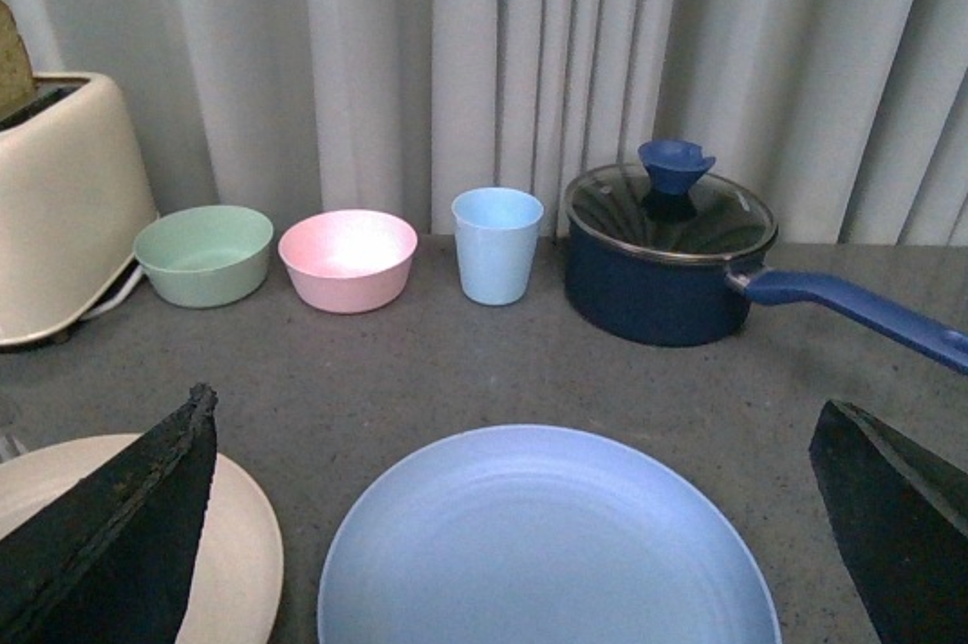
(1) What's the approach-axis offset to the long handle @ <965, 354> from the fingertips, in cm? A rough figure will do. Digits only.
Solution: 26
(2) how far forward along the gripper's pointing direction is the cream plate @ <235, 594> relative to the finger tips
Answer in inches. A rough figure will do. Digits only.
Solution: 6
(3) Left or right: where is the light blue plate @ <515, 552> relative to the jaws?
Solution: right
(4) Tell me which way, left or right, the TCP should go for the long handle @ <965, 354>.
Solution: right
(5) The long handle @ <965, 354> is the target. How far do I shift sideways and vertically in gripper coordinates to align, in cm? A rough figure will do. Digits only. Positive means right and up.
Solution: [29, -18]
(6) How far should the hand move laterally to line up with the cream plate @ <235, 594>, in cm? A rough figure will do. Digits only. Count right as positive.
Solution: -12
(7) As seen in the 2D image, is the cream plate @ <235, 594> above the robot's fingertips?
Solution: no
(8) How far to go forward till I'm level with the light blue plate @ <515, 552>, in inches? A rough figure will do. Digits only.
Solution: 7
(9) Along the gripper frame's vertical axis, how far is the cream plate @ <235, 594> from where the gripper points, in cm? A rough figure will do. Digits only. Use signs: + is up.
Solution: -26
